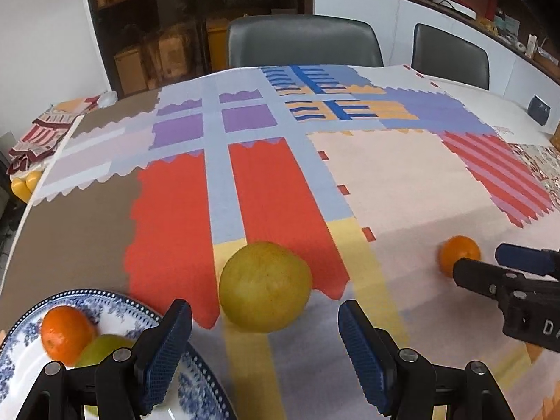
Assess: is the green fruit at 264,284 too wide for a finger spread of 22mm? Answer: yes
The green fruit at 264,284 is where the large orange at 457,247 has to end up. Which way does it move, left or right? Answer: left
